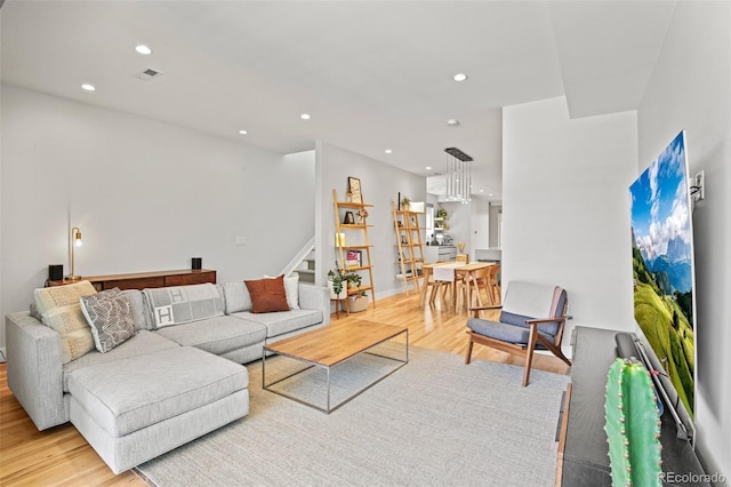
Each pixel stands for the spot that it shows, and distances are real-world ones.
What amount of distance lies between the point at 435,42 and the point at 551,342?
2.70 meters

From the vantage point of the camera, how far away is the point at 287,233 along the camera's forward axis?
6.68 m

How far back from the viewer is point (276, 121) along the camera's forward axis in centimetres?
470

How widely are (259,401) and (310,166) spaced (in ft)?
17.1

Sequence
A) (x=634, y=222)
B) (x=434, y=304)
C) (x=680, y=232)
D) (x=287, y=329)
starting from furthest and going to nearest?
(x=434, y=304)
(x=287, y=329)
(x=634, y=222)
(x=680, y=232)

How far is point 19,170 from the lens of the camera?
3.69m

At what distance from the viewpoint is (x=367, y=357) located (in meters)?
3.67

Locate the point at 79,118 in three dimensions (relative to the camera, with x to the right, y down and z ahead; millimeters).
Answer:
(-3267, -1428, 4086)

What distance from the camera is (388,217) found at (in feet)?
24.3

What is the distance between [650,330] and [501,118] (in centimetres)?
321

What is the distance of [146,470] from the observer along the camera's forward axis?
189 cm

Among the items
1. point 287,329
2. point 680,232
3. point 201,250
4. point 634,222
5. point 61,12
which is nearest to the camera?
point 680,232

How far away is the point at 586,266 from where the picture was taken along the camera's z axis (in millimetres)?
3547

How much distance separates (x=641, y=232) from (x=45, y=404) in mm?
3489

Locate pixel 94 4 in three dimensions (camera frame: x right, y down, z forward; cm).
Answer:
(-178, -157, 234)

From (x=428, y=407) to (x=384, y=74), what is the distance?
2.80m

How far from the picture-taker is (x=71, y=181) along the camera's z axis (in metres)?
4.05

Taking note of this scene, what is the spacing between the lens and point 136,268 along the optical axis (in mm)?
4543

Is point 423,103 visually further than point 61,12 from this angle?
Yes

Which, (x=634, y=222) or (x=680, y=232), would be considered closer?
(x=680, y=232)

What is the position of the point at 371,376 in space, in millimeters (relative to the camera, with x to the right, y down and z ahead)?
(56, 1179, 3170)

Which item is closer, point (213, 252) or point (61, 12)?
point (61, 12)

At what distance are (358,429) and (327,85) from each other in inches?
117
